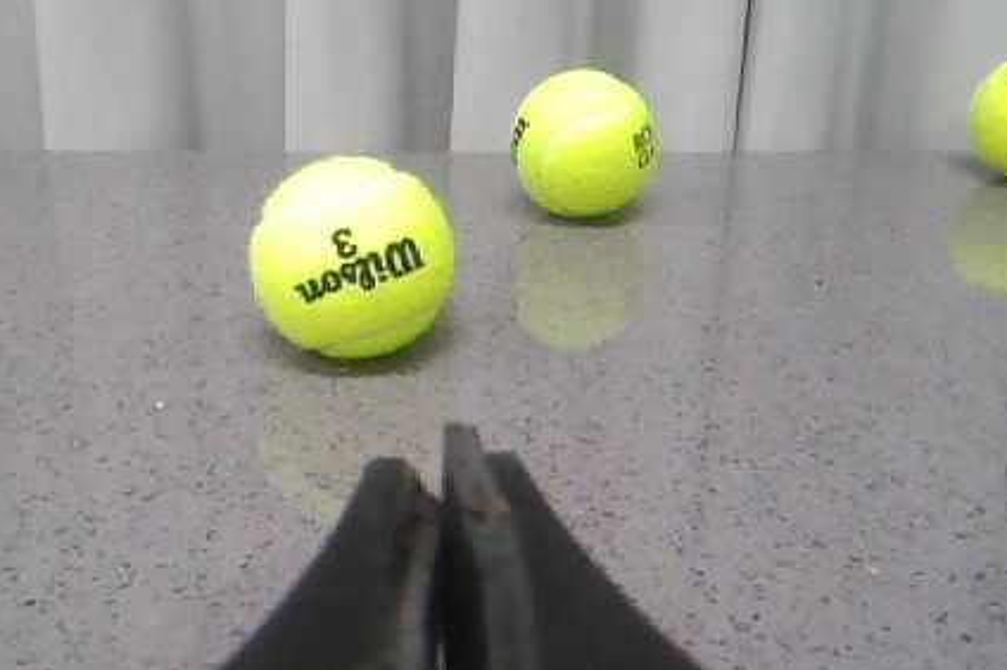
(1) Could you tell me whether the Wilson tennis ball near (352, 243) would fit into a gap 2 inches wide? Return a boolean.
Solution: false
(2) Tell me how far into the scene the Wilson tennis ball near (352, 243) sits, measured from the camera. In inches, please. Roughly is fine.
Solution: 15 inches
